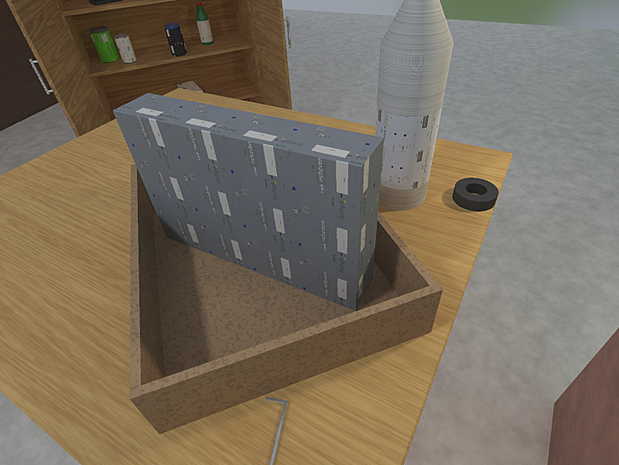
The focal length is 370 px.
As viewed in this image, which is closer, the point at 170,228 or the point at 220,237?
the point at 220,237

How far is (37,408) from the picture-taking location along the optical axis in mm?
384

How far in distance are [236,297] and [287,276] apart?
70 millimetres

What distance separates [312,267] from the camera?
0.43m

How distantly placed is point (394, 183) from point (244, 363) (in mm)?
346

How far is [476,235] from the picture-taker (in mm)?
536

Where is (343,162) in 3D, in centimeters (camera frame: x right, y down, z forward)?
(2.9, -6.0, 31.9)

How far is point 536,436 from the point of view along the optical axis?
99.7 cm

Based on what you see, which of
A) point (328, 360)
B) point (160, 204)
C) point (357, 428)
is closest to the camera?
point (357, 428)

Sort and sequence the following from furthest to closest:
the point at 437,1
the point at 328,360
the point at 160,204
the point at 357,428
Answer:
the point at 160,204 > the point at 437,1 > the point at 328,360 > the point at 357,428

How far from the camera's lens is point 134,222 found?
484mm

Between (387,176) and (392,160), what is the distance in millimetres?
30

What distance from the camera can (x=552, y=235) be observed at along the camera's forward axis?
155.4 cm

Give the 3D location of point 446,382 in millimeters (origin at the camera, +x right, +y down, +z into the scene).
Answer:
(412, 450, 1121)

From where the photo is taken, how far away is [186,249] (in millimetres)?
546

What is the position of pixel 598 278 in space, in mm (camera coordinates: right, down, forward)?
(1065, 170, 1376)

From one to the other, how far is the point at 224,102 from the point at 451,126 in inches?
70.14

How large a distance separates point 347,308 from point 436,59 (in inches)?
12.29

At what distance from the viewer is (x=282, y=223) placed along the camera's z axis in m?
0.41

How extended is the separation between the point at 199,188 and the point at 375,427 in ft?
1.05

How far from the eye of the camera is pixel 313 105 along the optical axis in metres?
2.68

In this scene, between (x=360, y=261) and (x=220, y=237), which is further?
(x=220, y=237)
